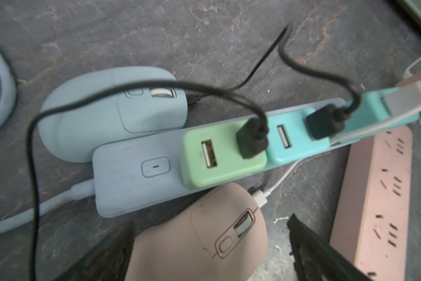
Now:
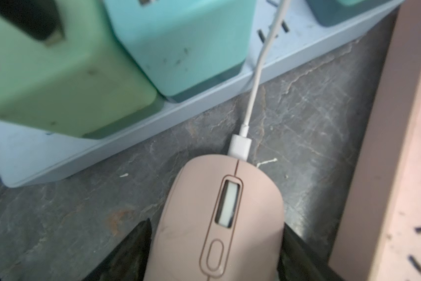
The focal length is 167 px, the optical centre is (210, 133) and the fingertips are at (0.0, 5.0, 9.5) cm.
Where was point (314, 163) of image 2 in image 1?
[309, 223]
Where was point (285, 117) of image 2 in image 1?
[294, 188]
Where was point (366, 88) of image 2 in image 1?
[337, 179]
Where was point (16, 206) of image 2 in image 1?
[66, 231]
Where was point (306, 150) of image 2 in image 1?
[305, 214]
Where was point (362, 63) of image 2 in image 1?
[335, 162]
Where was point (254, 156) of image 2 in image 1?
[274, 213]
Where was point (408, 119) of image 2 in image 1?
[361, 206]
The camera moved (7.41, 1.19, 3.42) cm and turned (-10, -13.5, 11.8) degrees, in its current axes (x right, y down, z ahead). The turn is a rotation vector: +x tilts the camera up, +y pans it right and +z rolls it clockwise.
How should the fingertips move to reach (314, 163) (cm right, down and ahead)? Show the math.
Match in image 1: (309, 223)
Lens distortion: small
With the camera's turn undone = (309, 223) rotated by (10, 13.5, -11.8) degrees = (378, 174)
Disparity in x = 378 - 314 = 64 px
Pixels from centre = 378 - 210 = 168 px
Depth = (focal length · move right - pixels from centre · move ahead) / disparity = (167 · 7.41 - 168 · 3.42) / 64 = (1237.47 - 574.56) / 64 = 662.91 / 64 = 10.4 cm
Right of the camera = (x - centre x) · depth / focal length = (314 - 210) · 10.4 / 167 = 6.5 cm
Down from the camera = (y - centre y) · depth / focal length = (163 - 133) · 10.4 / 167 = 1.9 cm
From the fingertips = (right, down, depth) - fingertips = (6.5, 1.9, 10.4) - (0.0, 5.0, 9.5) = (6.5, -3.1, 0.9) cm
Between the fingers? no
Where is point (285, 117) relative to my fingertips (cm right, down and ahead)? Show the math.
Match in image 1: (294, 188)
Lens distortion: small
With the camera's turn undone = (294, 188) rotated by (10, 13.5, -11.8) degrees = (355, 139)
Disparity in x = 355 - 285 = 70 px
Pixels from centre = 355 - 210 = 145 px
Depth = (focal length · move right - pixels from centre · move ahead) / disparity = (167 · 7.41 - 145 · 3.42) / 70 = (1237.47 - 495.9) / 70 = 741.57 / 70 = 10.6 cm
Right of the camera = (x - centre x) · depth / focal length = (285 - 210) · 10.6 / 167 = 4.8 cm
Down from the camera = (y - centre y) · depth / focal length = (117 - 133) · 10.6 / 167 = -1.0 cm
From the fingertips = (right, down, depth) - fingertips = (4.8, -1.0, 10.6) - (0.0, 5.0, 9.5) = (4.8, -6.0, 1.1) cm
Between the fingers? no
